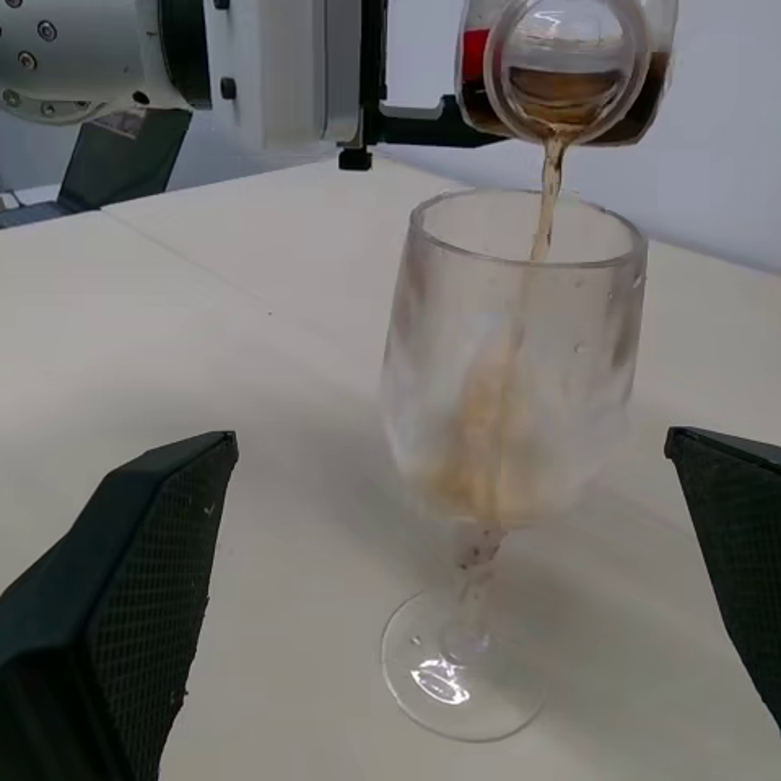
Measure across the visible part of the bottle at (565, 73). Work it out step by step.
Actual span ≈ 5.1 cm
Edge pixels: (456, 73), (667, 73)
Span in pixels = 667 − 456 = 211 px
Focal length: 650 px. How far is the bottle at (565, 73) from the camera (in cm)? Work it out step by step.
Depth = focal length × actual span / span in pixels = 650 × 5.1 / 211 = 15.7 cm
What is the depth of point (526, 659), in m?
0.257
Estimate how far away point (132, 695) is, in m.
0.063
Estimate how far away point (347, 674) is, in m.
0.250
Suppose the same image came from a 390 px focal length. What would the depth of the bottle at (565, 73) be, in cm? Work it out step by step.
Depth = focal length × actual span / span in pixels = 390 × 5.1 / 211 = 9.4 cm
